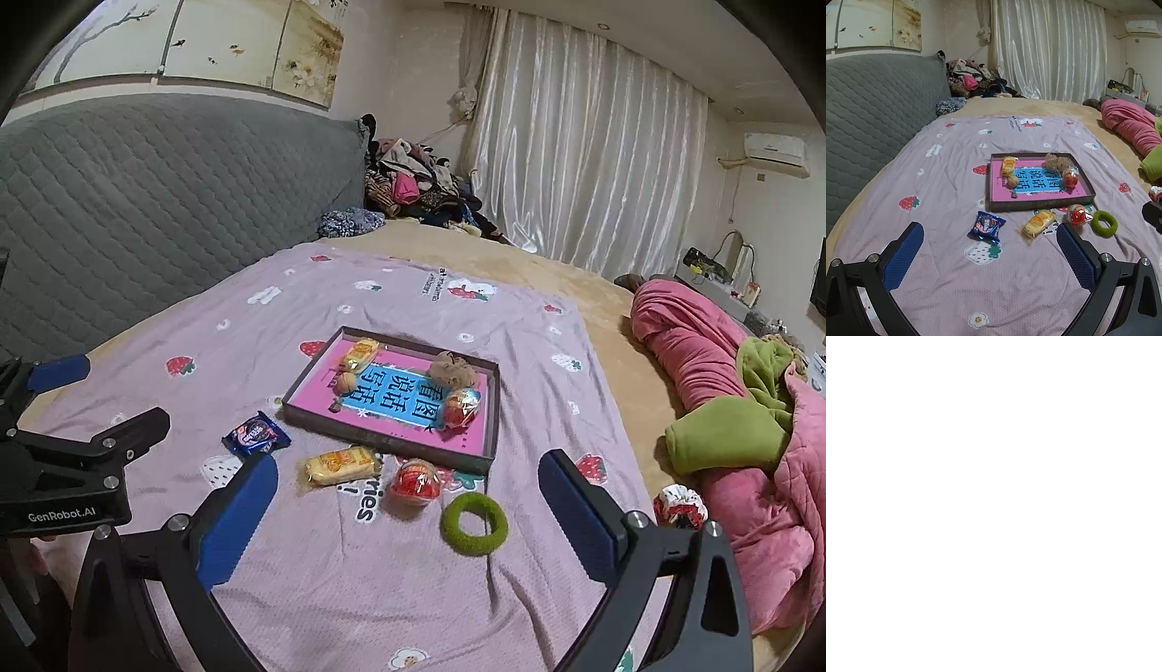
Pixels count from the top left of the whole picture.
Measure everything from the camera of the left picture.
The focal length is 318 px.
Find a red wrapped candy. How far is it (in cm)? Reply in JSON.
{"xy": [417, 484], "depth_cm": 31.8}
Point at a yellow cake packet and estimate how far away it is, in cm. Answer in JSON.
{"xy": [342, 465], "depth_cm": 35.7}
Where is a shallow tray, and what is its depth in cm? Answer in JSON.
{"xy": [383, 444], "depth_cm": 41.4}
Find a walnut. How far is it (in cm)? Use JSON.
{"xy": [344, 384], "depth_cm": 48.2}
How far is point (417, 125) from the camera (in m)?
2.18
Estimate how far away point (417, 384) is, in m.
0.54
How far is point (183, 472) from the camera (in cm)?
30.8
